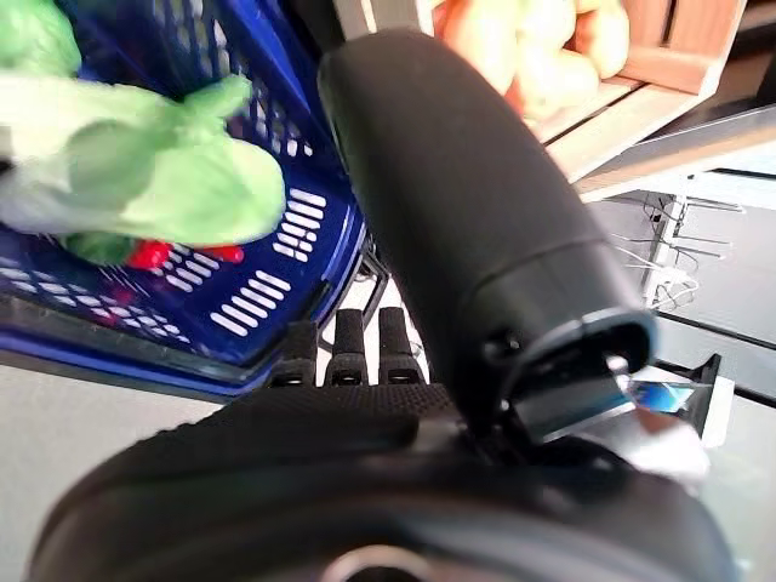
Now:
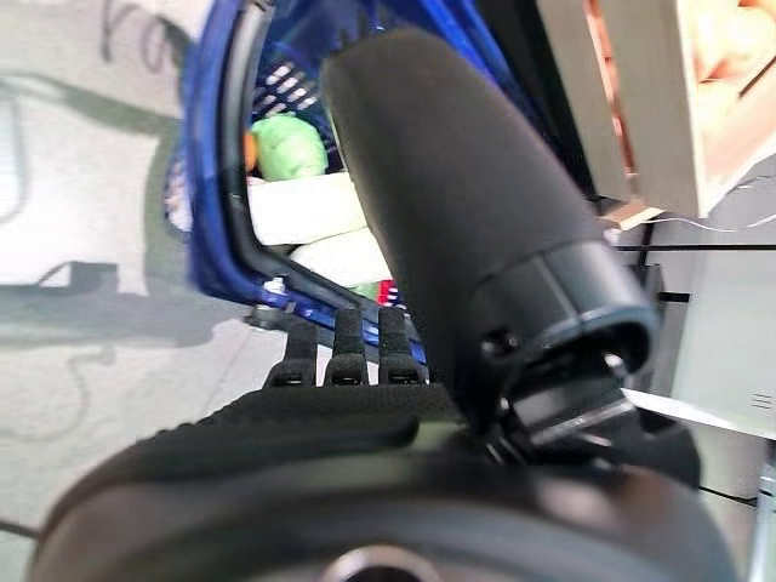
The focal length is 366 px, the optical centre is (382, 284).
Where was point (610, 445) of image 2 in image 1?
on the gripper
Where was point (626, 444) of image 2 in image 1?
on the gripper
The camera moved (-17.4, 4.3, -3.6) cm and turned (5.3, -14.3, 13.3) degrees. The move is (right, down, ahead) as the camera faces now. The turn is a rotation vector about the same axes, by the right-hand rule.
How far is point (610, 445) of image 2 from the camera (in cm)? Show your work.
Match in image 1: it moves with the camera, so can't triangulate
Depth ≈ 5.2 cm
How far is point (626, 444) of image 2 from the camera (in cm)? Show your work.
Match in image 1: it moves with the camera, so can't triangulate
Depth ≈ 5.2 cm
